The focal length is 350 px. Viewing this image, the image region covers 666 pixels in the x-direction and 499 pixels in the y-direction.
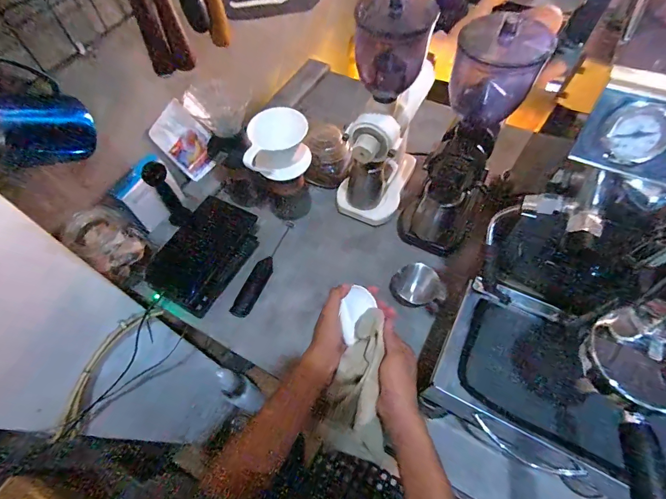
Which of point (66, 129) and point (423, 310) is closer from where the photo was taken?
point (66, 129)

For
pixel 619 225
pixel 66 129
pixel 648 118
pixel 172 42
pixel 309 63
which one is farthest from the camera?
pixel 309 63

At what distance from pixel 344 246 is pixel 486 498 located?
1.552ft

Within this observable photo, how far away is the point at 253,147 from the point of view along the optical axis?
0.556m

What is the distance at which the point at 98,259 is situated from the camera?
58.3 cm

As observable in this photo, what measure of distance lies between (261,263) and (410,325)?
0.981ft

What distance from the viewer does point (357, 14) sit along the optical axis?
0.467 meters

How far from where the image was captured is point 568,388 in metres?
0.380

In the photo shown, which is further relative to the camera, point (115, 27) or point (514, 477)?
point (115, 27)

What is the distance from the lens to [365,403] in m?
0.459

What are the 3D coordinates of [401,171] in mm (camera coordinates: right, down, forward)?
(142, -162, 756)

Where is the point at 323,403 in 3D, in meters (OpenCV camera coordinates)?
(-0.015, 0.223, 0.494)

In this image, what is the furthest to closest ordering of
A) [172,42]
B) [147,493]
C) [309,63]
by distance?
1. [309,63]
2. [147,493]
3. [172,42]

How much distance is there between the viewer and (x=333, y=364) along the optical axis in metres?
0.505

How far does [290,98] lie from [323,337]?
67.0 cm

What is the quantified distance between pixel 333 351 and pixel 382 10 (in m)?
0.457

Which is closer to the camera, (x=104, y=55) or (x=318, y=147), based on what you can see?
(x=104, y=55)

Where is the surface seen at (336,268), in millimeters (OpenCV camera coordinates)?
(6, 40, 694)

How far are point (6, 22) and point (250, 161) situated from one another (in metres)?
0.331

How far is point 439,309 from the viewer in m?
0.608

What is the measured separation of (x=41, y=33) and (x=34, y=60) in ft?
0.117

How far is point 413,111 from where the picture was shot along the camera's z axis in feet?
2.088

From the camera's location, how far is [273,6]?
0.859 meters
